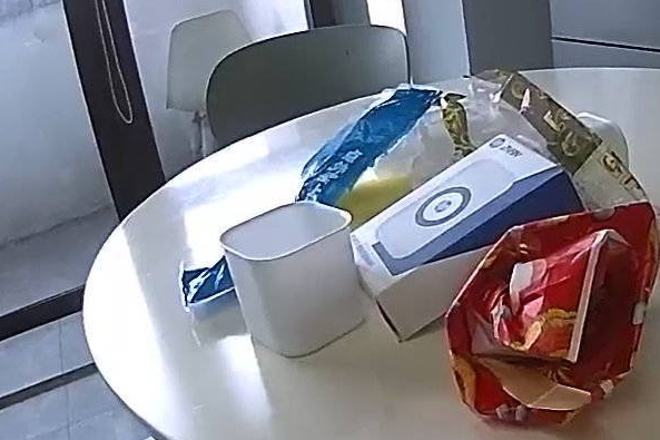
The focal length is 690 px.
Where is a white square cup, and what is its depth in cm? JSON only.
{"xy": [296, 277], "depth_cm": 32.7}
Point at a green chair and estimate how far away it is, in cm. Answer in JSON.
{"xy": [311, 69], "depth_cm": 141.0}
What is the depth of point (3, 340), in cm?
189.4
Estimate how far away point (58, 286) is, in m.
2.197
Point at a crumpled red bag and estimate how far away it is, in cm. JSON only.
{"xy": [550, 314], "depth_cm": 24.7}
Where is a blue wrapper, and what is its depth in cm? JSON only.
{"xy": [361, 142], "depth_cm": 43.9}
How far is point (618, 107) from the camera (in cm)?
67.5
